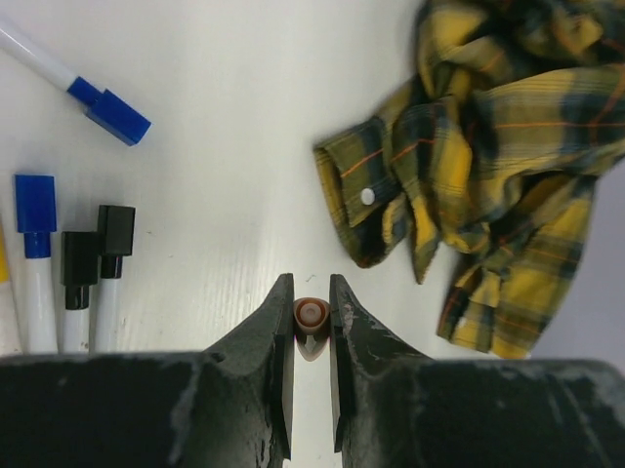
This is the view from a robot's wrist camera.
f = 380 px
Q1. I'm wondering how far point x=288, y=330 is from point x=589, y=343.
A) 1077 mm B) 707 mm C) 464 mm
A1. B

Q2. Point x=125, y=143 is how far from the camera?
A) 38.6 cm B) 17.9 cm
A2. B

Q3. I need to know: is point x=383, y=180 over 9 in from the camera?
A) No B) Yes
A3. B

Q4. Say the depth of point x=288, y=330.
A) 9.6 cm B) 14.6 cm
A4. A

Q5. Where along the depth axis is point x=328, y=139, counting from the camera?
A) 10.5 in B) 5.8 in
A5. A

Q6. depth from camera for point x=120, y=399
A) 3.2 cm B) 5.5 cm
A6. A

